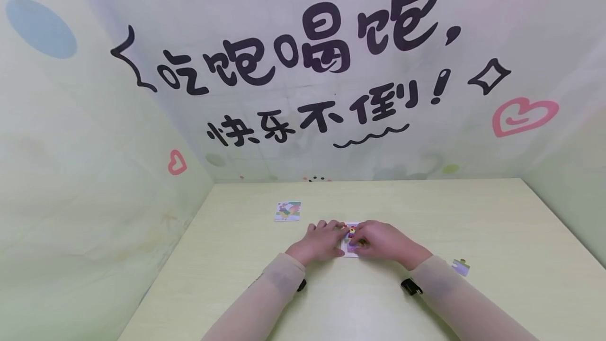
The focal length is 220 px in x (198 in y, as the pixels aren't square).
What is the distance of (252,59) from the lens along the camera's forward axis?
0.457 metres

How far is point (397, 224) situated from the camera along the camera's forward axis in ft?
1.931

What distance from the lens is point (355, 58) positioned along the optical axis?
0.436m

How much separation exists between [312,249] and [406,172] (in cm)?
41.8

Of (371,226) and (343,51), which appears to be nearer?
(343,51)

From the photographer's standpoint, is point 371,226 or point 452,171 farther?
point 452,171

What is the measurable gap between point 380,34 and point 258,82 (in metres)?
0.266

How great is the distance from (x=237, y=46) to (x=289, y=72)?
0.374 ft

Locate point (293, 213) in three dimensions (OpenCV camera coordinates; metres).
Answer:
(-0.032, 0.147, 0.664)

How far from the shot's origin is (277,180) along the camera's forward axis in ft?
2.523

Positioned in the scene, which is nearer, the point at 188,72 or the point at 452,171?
the point at 188,72

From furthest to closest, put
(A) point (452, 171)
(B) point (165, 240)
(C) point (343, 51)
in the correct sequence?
(A) point (452, 171) > (B) point (165, 240) > (C) point (343, 51)

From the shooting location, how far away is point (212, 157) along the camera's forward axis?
2.375ft

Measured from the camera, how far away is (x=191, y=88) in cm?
52.9

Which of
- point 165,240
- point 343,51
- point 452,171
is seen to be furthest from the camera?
point 452,171

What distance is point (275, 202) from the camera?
0.712m

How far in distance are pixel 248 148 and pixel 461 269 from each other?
622 millimetres

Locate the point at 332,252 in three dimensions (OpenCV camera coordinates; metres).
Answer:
(0.064, 0.207, 0.498)

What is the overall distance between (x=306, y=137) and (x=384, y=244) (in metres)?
0.349

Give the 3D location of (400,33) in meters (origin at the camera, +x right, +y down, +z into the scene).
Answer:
(0.176, -0.275, 0.402)

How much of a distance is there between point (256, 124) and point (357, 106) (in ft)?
0.855

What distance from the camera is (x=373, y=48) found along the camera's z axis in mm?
420

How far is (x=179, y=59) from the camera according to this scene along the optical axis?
18.87 inches
